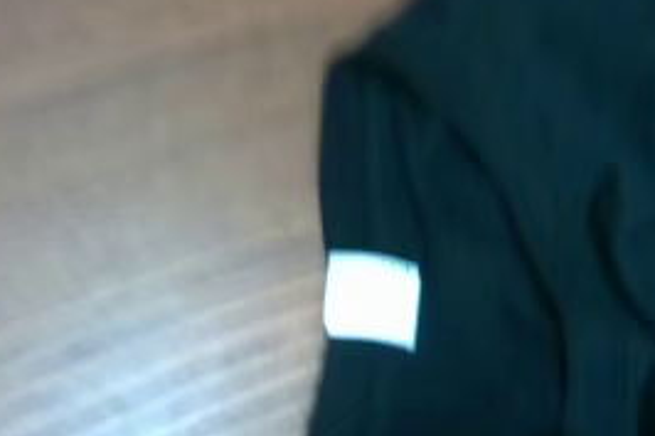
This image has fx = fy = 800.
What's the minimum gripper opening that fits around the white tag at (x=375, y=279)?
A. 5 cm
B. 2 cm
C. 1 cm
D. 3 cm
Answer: D.
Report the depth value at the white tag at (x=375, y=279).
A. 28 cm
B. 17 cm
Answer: A.
